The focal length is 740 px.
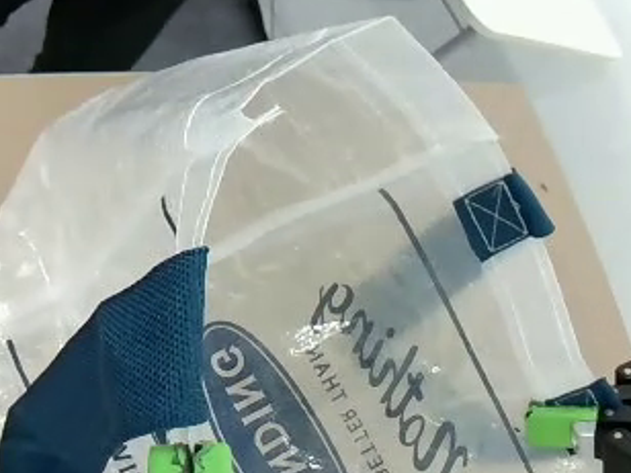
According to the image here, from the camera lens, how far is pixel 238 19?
197.3 centimetres

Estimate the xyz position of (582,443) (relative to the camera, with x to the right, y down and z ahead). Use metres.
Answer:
(0.122, 0.090, 0.309)

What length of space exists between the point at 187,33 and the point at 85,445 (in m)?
1.76

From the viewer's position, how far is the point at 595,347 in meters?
0.79

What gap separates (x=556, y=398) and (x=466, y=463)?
0.05 metres

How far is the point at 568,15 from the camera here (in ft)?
4.04

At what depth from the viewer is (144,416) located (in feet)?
0.49

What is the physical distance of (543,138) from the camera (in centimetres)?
89.8

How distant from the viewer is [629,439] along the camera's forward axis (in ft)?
0.99

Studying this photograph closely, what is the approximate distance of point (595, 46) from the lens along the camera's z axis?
1.25 metres

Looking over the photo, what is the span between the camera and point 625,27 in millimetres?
1332

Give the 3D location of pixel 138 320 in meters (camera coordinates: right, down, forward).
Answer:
(-0.037, 0.017, 0.151)

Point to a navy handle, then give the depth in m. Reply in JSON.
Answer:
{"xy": [97, 398], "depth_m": 0.155}
